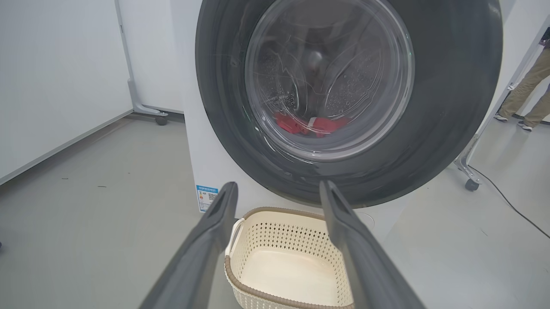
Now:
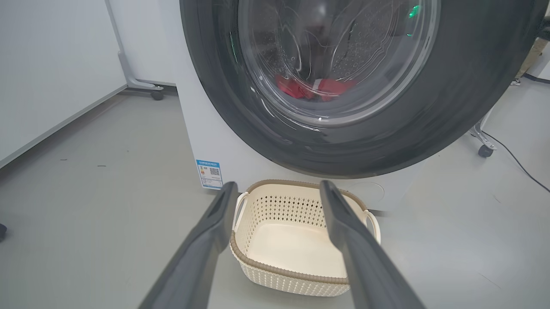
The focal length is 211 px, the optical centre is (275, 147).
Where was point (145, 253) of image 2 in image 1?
[139, 277]
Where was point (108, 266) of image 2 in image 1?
[100, 289]
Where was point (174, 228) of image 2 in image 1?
[169, 253]
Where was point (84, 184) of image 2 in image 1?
[83, 204]
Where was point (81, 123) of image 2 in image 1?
[85, 144]
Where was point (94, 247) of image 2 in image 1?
[88, 269]
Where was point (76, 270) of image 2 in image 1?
[68, 291]
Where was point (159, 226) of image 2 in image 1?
[154, 250]
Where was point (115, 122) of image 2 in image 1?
[119, 144]
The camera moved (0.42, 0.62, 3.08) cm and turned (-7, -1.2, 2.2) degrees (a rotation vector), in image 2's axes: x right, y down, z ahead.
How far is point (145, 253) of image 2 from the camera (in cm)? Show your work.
Same point in image 1: (139, 277)
Lens distortion: too large to triangulate
Estimated depth ≈ 39.0 cm
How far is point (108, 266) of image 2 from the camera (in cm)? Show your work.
Same point in image 1: (100, 289)
Lens distortion: too large to triangulate
Estimated depth ≈ 36.4 cm
